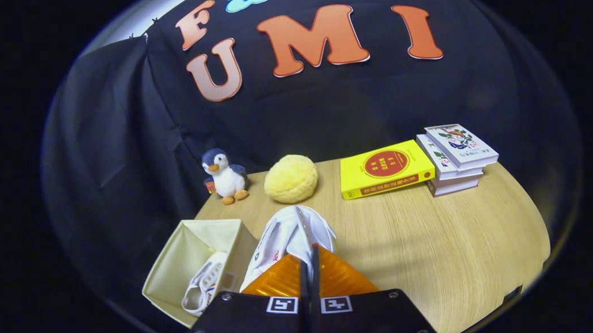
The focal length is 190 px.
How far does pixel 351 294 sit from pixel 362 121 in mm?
673

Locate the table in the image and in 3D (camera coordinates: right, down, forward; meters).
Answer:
(451, 244), at (0.322, 0.187, 0.255)

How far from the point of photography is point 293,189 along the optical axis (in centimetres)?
51.1

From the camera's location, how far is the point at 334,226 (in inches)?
16.82

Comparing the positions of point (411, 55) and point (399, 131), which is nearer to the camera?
point (411, 55)

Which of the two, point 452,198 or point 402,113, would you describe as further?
point 402,113

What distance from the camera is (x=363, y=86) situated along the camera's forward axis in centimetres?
57.0

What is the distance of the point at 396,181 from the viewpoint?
1.402ft

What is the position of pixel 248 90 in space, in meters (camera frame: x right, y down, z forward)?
(-0.201, -0.357, 0.690)

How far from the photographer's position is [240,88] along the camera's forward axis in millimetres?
693

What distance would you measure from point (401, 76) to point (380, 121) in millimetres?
216

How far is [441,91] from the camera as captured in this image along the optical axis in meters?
0.48

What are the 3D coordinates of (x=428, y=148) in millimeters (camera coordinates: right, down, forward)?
(393, -64, 456)

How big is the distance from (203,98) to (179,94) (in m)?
0.18

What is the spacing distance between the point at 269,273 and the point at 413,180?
45.0cm

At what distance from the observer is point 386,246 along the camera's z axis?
0.33 meters

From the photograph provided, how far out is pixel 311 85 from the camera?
2.032 feet

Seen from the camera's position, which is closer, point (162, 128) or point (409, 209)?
point (409, 209)
